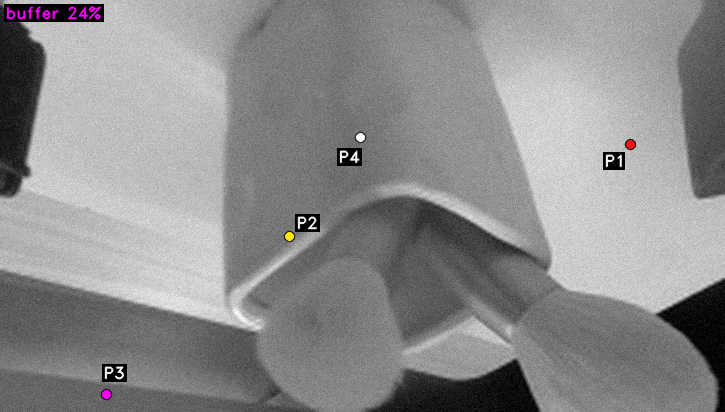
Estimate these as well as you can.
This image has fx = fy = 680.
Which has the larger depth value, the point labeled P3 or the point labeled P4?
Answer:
the point labeled P3
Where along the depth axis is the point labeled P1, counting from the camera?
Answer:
332 millimetres
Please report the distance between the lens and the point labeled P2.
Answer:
181 millimetres
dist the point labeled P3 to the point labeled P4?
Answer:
1372 millimetres
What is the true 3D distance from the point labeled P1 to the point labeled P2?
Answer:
220 millimetres
